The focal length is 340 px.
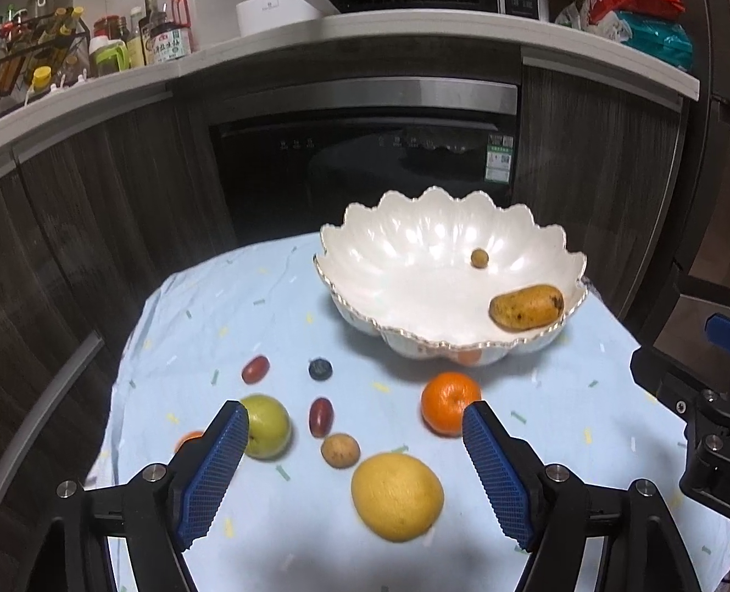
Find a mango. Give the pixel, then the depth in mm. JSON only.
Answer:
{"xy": [527, 306], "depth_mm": 287}

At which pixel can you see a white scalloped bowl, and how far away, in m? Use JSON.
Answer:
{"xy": [414, 251], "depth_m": 0.425}

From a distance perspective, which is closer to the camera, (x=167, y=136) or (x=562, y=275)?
(x=562, y=275)

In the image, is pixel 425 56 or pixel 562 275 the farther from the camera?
pixel 425 56

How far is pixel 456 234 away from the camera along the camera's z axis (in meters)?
0.432

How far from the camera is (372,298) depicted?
1.182 feet

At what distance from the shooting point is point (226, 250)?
0.771m

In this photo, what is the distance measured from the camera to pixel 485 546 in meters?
0.166

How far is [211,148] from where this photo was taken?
61.4 centimetres

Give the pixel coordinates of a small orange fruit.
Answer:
[188, 437]

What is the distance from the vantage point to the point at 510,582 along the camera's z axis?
141mm

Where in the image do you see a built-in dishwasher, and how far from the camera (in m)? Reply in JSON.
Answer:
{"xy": [360, 162], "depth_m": 0.574}

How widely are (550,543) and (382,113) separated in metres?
0.582

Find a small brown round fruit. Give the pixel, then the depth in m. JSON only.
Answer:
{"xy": [479, 259], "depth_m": 0.395}

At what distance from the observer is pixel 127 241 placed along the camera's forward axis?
0.489 metres

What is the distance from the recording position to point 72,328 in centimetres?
38.6

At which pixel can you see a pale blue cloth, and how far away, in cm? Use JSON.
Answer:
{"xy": [303, 573], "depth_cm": 16.0}

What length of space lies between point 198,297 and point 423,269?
0.285 m

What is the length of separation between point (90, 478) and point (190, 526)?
0.278 m

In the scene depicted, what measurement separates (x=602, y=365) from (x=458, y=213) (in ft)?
0.872

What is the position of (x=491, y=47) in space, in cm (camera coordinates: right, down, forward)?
(19.4, -38.3, 38.6)

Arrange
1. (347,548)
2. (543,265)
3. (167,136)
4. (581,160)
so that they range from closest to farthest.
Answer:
(347,548)
(543,265)
(581,160)
(167,136)

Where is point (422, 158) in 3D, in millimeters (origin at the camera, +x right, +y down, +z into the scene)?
(99, -238, 541)
